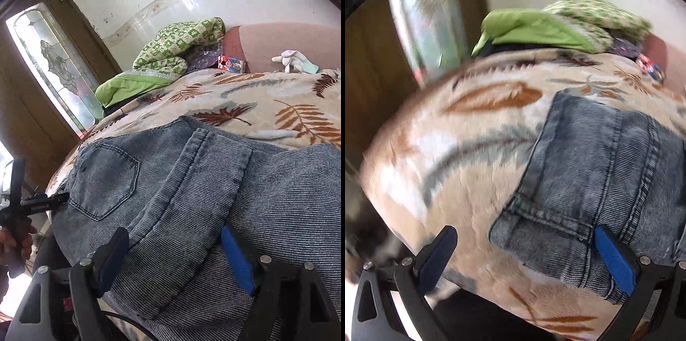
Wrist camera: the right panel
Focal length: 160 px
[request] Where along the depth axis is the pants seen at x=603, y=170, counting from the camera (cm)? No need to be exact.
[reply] I'd say 11 centimeters.
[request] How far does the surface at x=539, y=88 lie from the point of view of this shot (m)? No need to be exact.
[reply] That's 0.25 meters.
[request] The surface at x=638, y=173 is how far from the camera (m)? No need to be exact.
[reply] Looks like 0.10 meters.
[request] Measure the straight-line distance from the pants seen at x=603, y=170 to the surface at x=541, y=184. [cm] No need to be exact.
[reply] ~5 centimeters
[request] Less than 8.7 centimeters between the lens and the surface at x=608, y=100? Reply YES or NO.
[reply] NO
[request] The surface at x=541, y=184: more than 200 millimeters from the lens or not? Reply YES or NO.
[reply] NO
